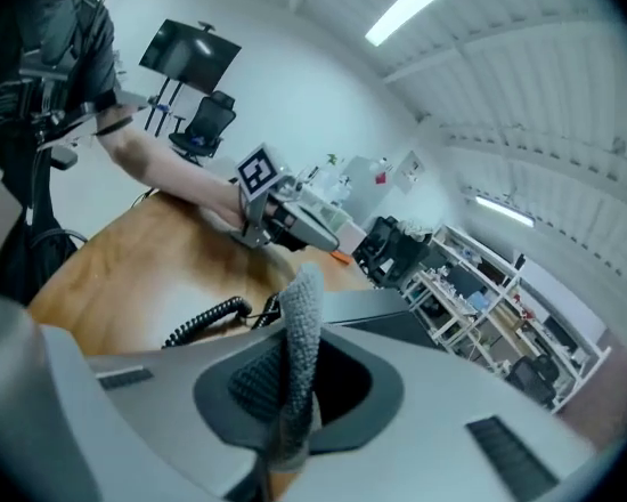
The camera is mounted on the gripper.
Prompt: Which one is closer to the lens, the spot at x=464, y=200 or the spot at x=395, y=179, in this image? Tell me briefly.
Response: That would be the spot at x=395, y=179.

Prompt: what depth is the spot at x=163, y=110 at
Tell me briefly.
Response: Roughly 1.35 meters.

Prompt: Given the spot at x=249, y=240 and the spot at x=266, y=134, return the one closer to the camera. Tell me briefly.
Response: The closer one is the spot at x=249, y=240.

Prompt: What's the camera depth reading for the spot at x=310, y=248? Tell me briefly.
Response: Depth: 0.48 meters.

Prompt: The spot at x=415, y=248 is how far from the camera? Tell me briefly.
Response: The depth is 1.65 meters.

